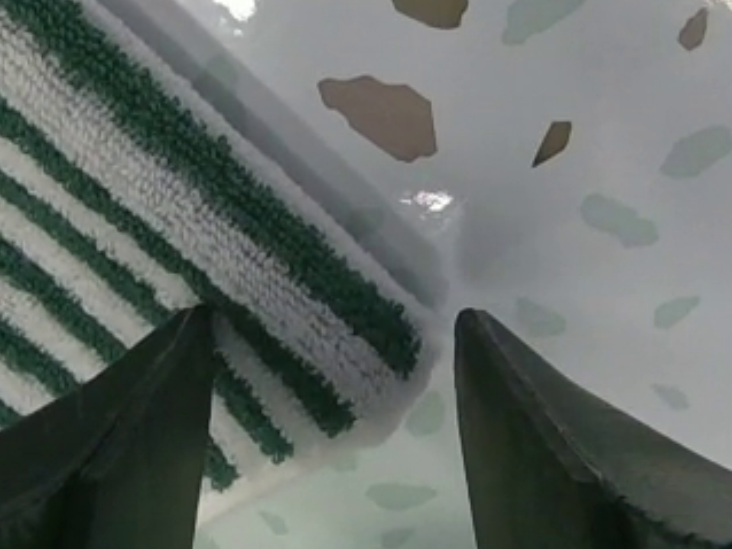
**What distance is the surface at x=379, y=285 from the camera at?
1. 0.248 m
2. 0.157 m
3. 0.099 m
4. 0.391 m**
2. 0.157 m

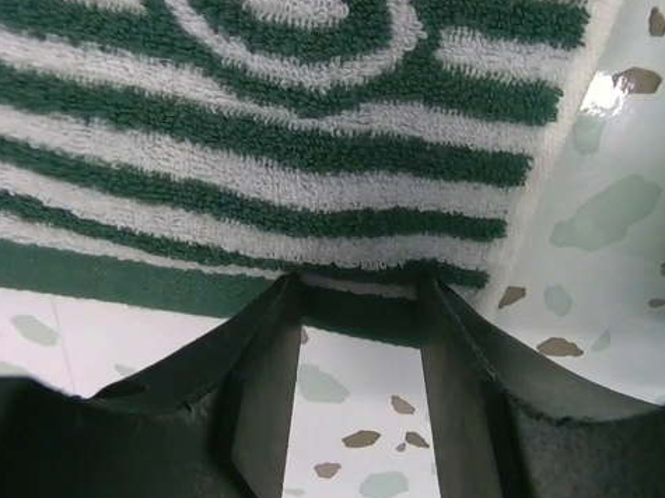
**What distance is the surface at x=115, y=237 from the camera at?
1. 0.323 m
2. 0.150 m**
2. 0.150 m

